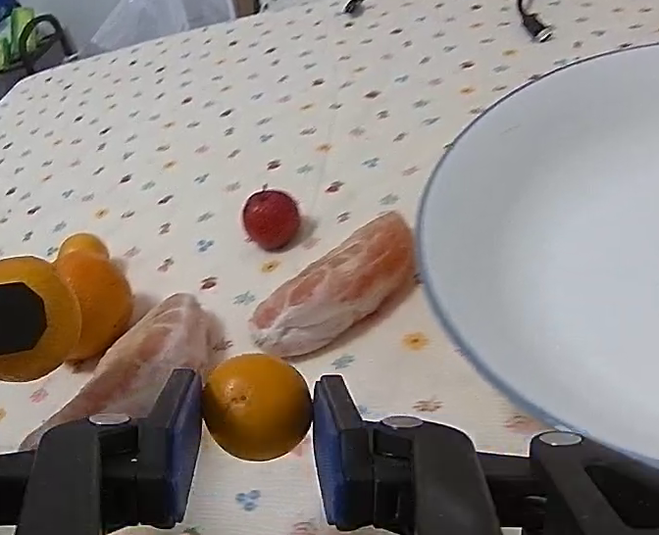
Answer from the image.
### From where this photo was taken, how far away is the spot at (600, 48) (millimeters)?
Roughly 369 mm from the viewpoint.

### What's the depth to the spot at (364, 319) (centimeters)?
Around 26.0 cm.

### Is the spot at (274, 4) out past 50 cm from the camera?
yes

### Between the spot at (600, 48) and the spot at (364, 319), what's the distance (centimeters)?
Roughly 22.1 cm.

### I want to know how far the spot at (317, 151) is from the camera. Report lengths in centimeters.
Maybe 36.1 cm.

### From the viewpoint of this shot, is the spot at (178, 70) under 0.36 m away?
no

